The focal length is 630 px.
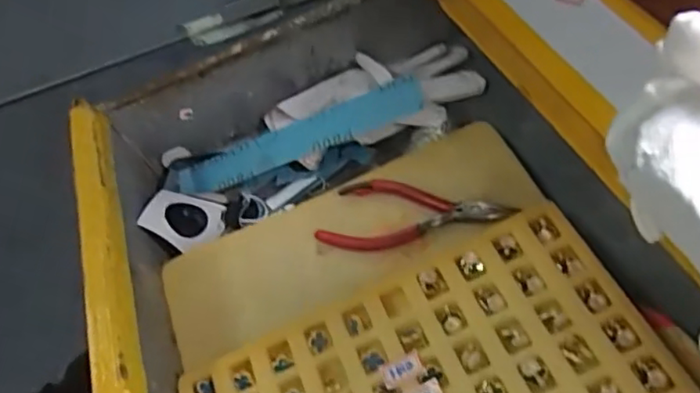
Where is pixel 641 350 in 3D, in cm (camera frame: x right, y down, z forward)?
(15.3, 8.1, 32.9)

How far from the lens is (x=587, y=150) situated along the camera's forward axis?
321mm

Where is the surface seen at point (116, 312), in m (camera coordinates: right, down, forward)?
(-0.132, 0.066, 0.354)

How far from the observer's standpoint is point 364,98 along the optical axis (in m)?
0.464

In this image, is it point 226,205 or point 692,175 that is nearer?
point 692,175

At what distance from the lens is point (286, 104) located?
51.8cm

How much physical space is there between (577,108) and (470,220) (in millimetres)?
117

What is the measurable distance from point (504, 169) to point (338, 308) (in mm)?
150

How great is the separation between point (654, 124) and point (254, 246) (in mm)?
331

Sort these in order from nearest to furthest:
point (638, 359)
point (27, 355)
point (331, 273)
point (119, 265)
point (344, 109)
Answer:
1. point (638, 359)
2. point (119, 265)
3. point (331, 273)
4. point (344, 109)
5. point (27, 355)

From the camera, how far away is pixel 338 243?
1.406ft

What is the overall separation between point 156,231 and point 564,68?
294 millimetres

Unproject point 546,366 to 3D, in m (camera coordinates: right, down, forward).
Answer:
(0.105, 0.091, 0.336)

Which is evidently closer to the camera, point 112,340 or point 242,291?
point 112,340

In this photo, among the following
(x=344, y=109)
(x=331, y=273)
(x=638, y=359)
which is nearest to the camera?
(x=638, y=359)

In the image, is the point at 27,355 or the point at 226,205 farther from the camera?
the point at 27,355

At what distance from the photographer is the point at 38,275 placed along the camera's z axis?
1.698 meters

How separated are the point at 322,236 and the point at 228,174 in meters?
0.116

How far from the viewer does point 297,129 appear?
485 mm

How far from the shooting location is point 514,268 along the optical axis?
373 millimetres

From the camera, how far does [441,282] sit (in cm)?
37.8

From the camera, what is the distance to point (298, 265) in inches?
17.01

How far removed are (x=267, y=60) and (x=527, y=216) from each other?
0.230 metres
